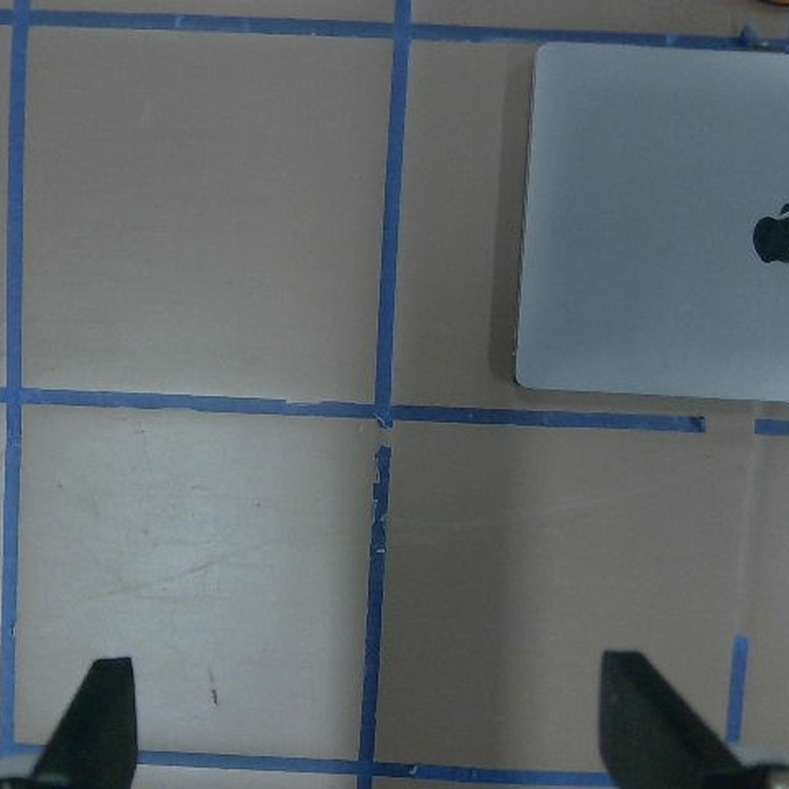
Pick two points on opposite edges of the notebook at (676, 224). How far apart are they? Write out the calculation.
Real size ≈ 21.0 cm
Opposite edges: (669, 394), (685, 50)
Size in pixels = √((685 − 669)² + (394 − 50)²) = 344 px
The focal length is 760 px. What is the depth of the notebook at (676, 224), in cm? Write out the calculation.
Depth = focal length × real size ÷ size in pixels = 760 × 21.0 ÷ 344 = 46.4 cm
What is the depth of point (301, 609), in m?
0.498
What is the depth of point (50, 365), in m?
0.490
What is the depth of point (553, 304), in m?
0.474
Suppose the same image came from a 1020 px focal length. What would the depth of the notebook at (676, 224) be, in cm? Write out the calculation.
Depth = focal length × real size ÷ size in pixels = 1020 × 21.0 ÷ 344 = 62.3 cm
